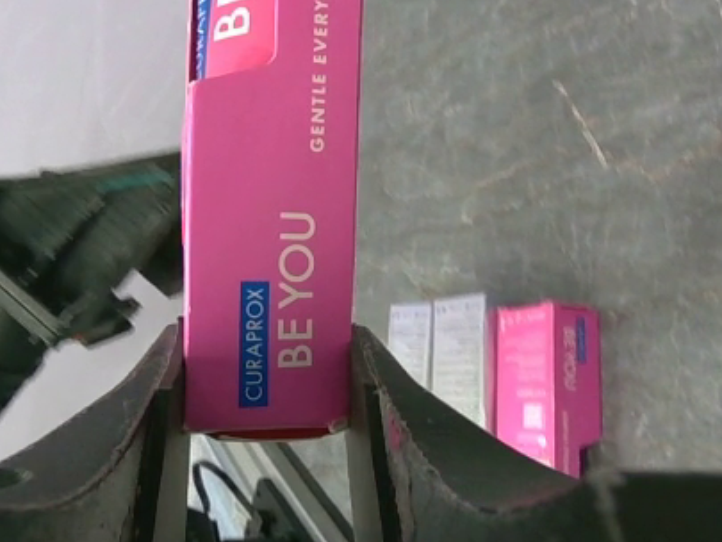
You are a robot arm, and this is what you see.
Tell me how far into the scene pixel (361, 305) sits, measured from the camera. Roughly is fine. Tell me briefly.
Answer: Pixel (361, 305) sits 55 centimetres from the camera.
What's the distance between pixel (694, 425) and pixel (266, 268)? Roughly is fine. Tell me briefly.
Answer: A straight line from pixel (694, 425) to pixel (266, 268) would be 26 centimetres long.
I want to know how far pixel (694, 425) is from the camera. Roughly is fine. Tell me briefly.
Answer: The range from the camera to pixel (694, 425) is 31 centimetres.
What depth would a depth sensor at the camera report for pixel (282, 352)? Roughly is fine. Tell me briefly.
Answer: In camera coordinates, pixel (282, 352) has a depth of 12 centimetres.
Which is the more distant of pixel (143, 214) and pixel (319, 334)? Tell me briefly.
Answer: Out of pixel (143, 214) and pixel (319, 334), the one further from the camera is pixel (143, 214).
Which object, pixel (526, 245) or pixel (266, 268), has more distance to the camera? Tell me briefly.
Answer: Seen from the camera, of pixel (526, 245) and pixel (266, 268) the further one is pixel (526, 245).
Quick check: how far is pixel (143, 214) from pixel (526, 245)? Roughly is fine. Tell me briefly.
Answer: Straight-line distance, pixel (143, 214) to pixel (526, 245): 23 centimetres.
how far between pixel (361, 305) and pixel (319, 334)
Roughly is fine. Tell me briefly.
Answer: In the real scene, pixel (361, 305) and pixel (319, 334) are separated by 43 centimetres, point to point.
